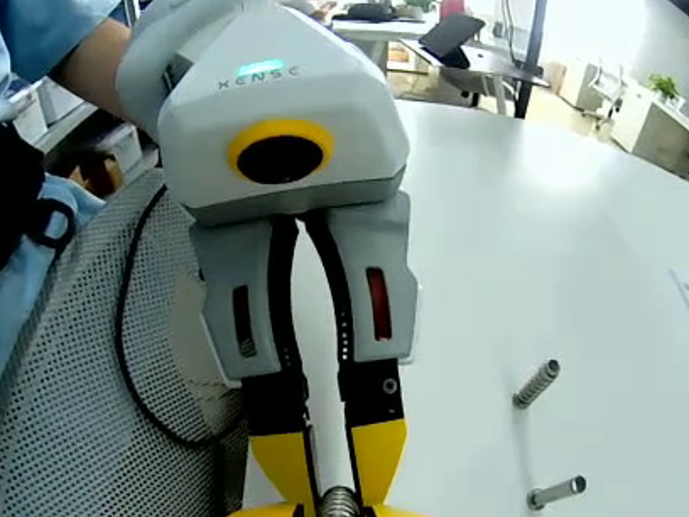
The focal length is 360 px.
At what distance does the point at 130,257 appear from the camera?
0.215 meters

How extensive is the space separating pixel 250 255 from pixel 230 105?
0.066 meters

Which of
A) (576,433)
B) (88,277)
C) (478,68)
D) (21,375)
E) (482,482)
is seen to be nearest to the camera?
(21,375)

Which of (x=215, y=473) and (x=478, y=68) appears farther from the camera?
(x=478, y=68)

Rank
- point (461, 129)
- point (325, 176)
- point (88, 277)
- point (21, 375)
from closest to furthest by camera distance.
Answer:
point (325, 176), point (21, 375), point (88, 277), point (461, 129)

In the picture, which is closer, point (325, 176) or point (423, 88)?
point (325, 176)

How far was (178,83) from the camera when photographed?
3.23 inches

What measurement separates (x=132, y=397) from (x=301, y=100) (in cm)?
20.7

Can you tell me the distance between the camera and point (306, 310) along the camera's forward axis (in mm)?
310

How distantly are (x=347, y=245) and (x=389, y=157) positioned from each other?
4.1 centimetres

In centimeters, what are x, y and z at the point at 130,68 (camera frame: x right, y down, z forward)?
(-5.9, -5.9, 8.0)

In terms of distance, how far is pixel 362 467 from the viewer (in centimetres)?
11.2

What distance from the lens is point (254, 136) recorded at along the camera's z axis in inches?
3.15

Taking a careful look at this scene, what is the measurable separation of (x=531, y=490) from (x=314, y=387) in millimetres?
187

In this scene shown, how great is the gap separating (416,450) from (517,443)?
0.083 m

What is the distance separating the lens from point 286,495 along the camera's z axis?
11.1 centimetres

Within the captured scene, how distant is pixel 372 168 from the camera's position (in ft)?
0.335

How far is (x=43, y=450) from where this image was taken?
0.122 metres

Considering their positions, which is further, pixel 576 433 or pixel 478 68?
pixel 478 68

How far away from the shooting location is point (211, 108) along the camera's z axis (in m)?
0.074

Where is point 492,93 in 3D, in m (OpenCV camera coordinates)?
(1.029, -1.213, 2.207)

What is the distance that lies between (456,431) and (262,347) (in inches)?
7.23

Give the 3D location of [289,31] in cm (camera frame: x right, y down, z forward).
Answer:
(-1.3, -6.1, 8.1)
